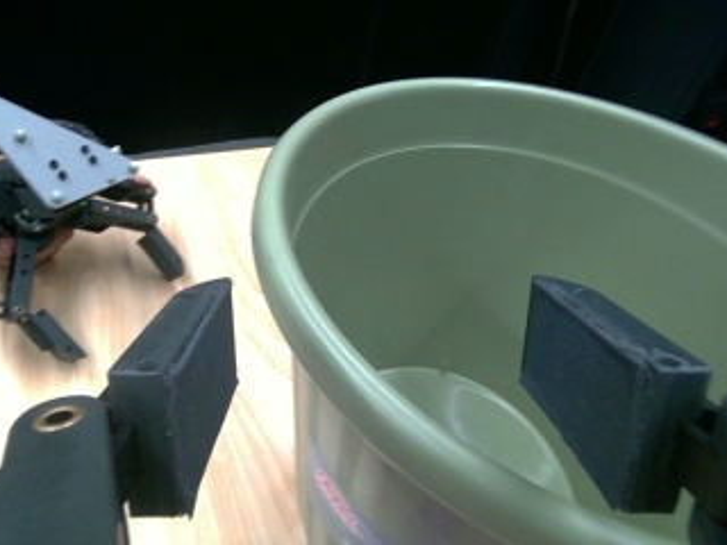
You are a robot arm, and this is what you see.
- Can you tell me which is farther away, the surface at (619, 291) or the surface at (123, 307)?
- the surface at (123, 307)
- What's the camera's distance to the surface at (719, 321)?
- 21.2 centimetres
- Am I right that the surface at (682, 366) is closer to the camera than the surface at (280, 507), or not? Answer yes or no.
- yes
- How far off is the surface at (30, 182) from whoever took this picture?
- 25.9 centimetres
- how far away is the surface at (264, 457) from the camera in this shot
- 29.2 centimetres
